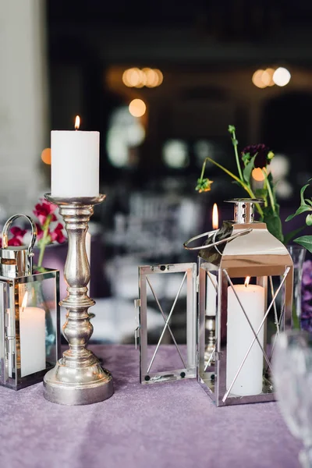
The object referred to as the lantern handle seen at (214, 242) is roughly 82 mm long.
The estimated length of the lantern glass pane seen at (241, 332) is 157 mm.
From the image, the width of the lantern glass pane seen at (241, 332) is estimated at 90 mm.
From the viewpoint of this photo, the silver candlestick holder seen at (78, 326) is 1096 mm away.
A ruler laid along the white candle inside lantern seen at (245, 339) would read about 133 mm.
